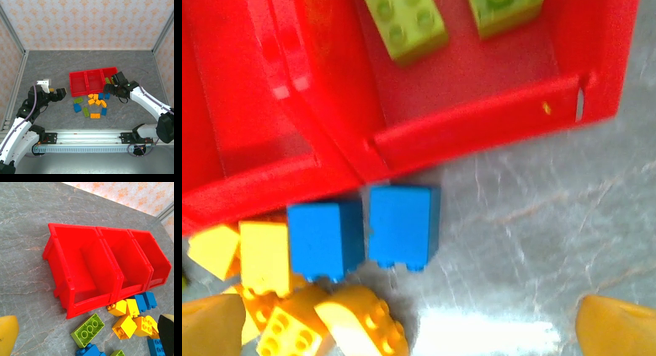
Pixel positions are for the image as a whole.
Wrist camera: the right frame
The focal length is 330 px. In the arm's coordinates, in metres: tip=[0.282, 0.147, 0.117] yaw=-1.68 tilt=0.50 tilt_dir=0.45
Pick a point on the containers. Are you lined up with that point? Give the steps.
Containers: at (475, 123)
Spot straight below the gripper: (461, 242)
Offset right in the image ≈ 0.012 m
Offset up in the image ≈ 0.062 m
Image right, in the arm's axes = (cos(yaw), sin(yaw)) = (cos(-1.68), sin(-1.68)) = (-0.109, -0.994)
Image up, in the arm's axes = (-sin(yaw), cos(yaw)) = (0.994, -0.109)
Move = offset right × image right + offset up × image up = 0.012 × (-0.109, -0.994) + 0.062 × (0.994, -0.109) = (0.060, -0.019) m
New position = tip + move = (0.282, 0.147) + (0.060, -0.019) = (0.342, 0.128) m
Distance to move = √(0.060² + (-0.019)²) = 0.063 m
Lined up (within 0.02 m)? 0.063 ≥ 0.02, so no
